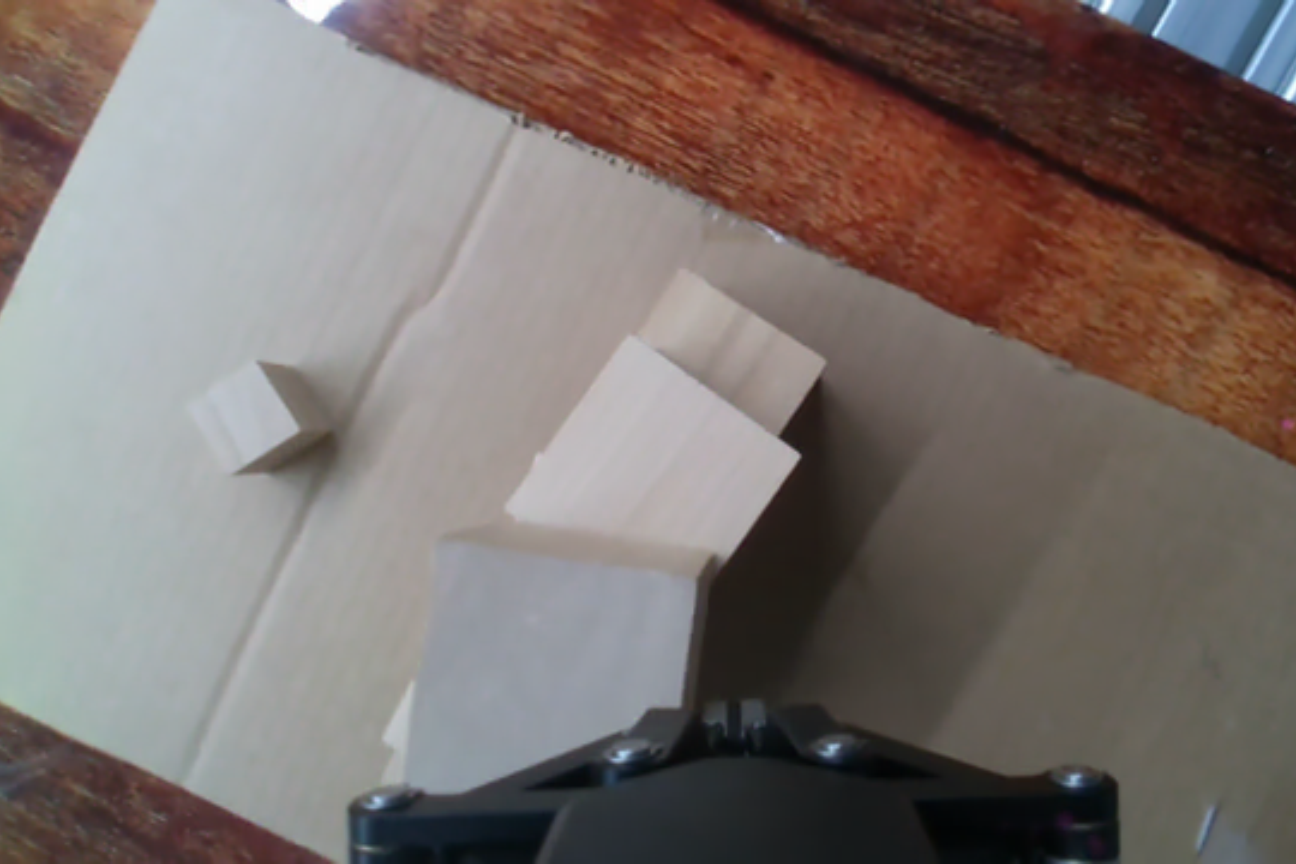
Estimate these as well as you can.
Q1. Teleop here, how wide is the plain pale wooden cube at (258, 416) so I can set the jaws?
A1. 3.9 cm

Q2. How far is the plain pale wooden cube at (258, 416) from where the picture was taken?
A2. 38.8 cm

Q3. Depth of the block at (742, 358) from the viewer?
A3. 35.8 cm

